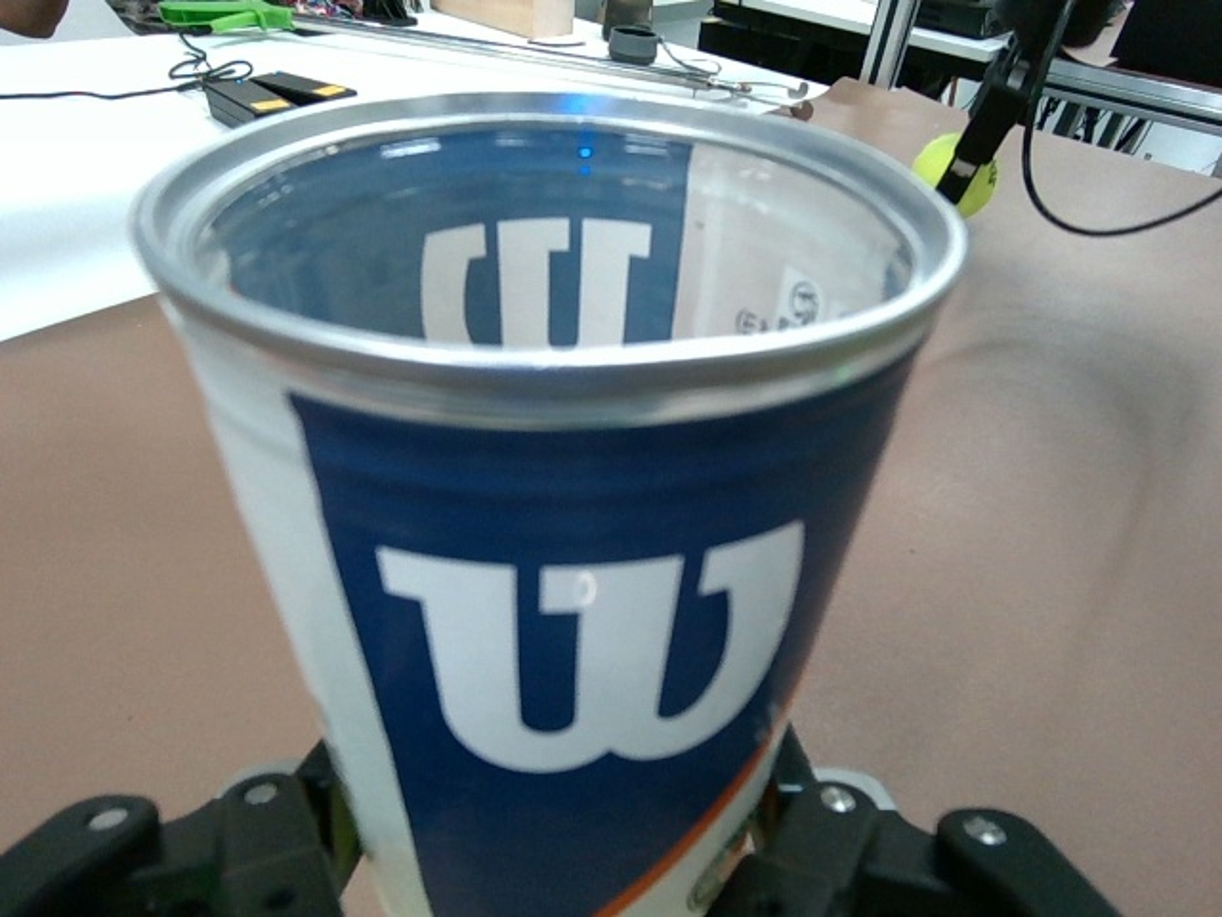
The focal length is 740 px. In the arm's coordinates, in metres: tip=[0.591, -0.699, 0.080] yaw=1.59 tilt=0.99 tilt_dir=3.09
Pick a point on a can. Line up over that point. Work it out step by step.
Can: pixel (548, 363)
Going straight down, the gripper lands at: (555, 901)
Gap right in the image ~ -0.007 m
Gap up in the image ~ -0.041 m (as if seen from straight overhead; perspective puts the point's pixel above the landing spot)
Image right, in the arm's axes = (cos(yaw), sin(yaw)) = (cos(1.59), sin(1.59)) = (-0.019, 1.000)
Image up, in the arm's axes = (-sin(yaw), cos(yaw)) = (-1.000, -0.019)
Move = gap right * image right + gap up * image up = -0.007 * (-0.019, 1.000) + (-0.041) * (-1.000, -0.019) = (0.041, -0.006) m
Target = tip + move = (0.591, -0.699) + (0.041, -0.006) = (0.632, -0.705) m
Distance to move = sqrt(0.041**2 + (-0.006)**2) = 0.041 m
Lined up to begin with (within 0.02 m)? 0.041 >= 0.02, so no
